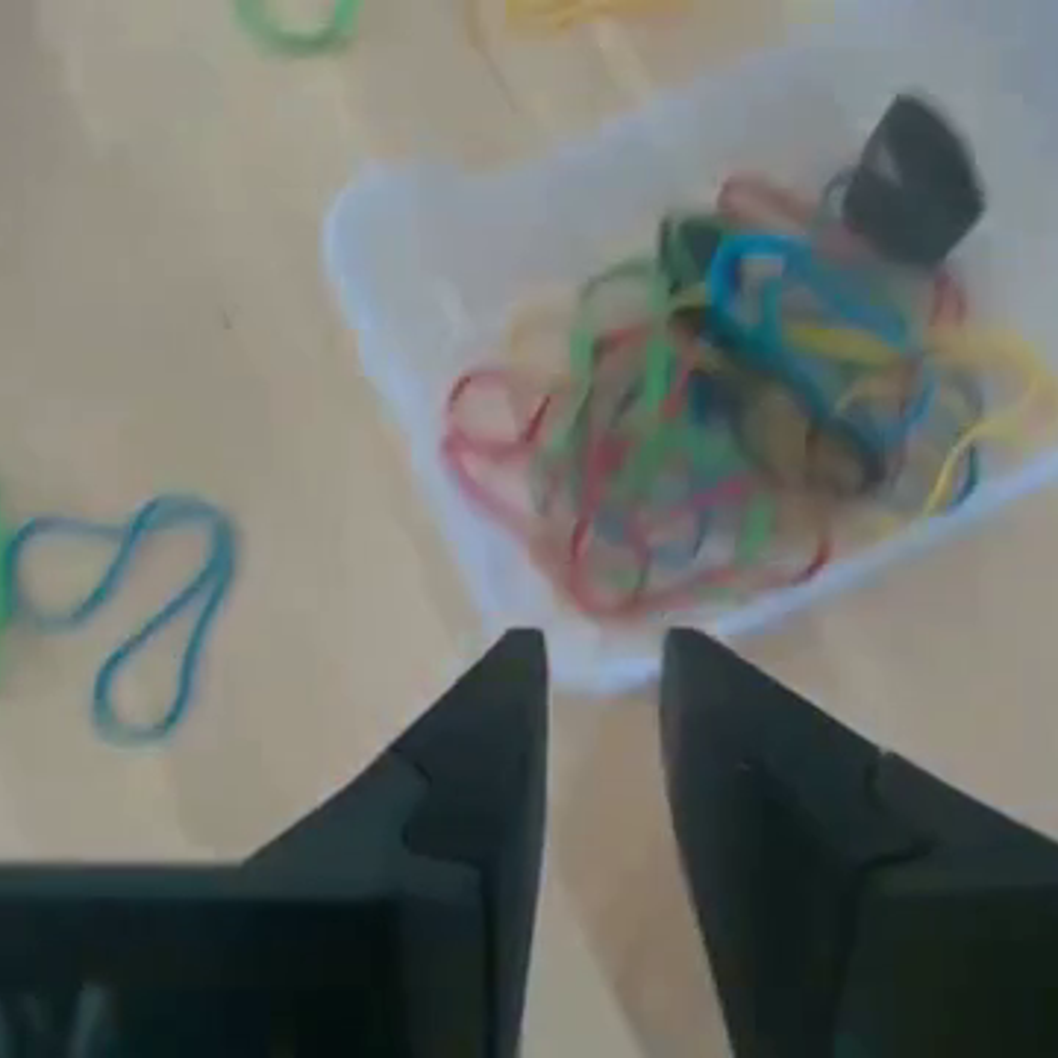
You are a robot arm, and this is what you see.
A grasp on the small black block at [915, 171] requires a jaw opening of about four centimetres.
